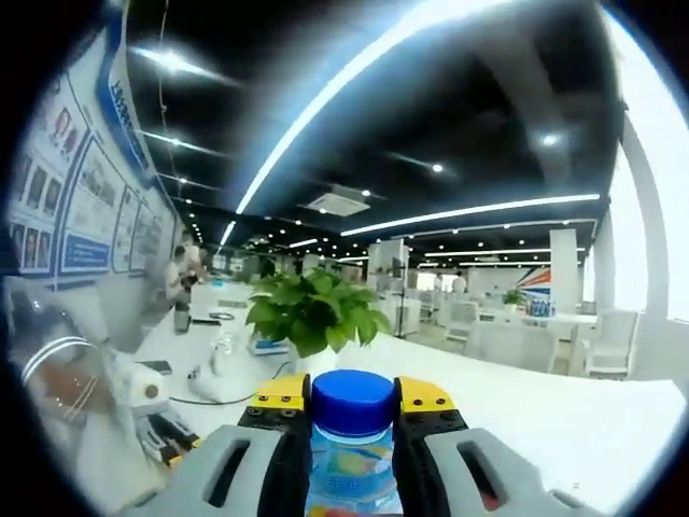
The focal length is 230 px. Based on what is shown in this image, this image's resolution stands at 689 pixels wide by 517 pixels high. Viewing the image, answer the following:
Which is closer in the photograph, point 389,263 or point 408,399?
point 408,399

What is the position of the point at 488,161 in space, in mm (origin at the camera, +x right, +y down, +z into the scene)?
(1778, -1389, 2401)

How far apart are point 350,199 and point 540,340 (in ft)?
12.13

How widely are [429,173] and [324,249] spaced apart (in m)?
2.77

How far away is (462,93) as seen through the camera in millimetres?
1576

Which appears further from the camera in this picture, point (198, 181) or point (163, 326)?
point (198, 181)

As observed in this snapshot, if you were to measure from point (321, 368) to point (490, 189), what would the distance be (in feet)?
11.59

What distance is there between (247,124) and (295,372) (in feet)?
9.54

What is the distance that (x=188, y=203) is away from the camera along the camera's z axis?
13.717 feet

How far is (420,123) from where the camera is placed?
213.7 centimetres

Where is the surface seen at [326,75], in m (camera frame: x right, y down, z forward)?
(-0.255, -1.813, 1.604)

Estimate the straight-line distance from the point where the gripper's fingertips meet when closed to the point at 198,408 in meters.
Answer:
0.43

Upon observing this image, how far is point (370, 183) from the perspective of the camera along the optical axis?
3436mm

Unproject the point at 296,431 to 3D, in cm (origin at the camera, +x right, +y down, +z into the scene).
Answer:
(-1.9, 5.5, 6.0)

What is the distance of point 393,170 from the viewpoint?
306.3 cm

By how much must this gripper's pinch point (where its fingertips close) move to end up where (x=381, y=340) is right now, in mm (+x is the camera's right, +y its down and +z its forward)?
(134, 331, 1003)

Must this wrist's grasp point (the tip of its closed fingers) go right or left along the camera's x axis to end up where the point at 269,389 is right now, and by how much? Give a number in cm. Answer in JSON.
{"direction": "left", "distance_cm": 4.7}

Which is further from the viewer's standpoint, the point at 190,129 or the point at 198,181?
the point at 198,181

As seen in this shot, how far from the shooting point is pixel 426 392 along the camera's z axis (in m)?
0.08

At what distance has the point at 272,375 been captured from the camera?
0.57 meters

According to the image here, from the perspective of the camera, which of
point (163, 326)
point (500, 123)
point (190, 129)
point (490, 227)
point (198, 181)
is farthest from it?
point (490, 227)

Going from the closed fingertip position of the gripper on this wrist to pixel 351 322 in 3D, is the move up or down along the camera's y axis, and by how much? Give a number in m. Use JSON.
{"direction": "down", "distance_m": 0.073}

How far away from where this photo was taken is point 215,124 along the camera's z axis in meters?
2.17

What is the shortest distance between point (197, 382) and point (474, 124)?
2.94 metres

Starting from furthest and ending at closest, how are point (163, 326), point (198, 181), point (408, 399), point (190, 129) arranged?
1. point (198, 181)
2. point (190, 129)
3. point (163, 326)
4. point (408, 399)

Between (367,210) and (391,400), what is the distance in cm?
434.4

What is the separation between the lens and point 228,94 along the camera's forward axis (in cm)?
172.7
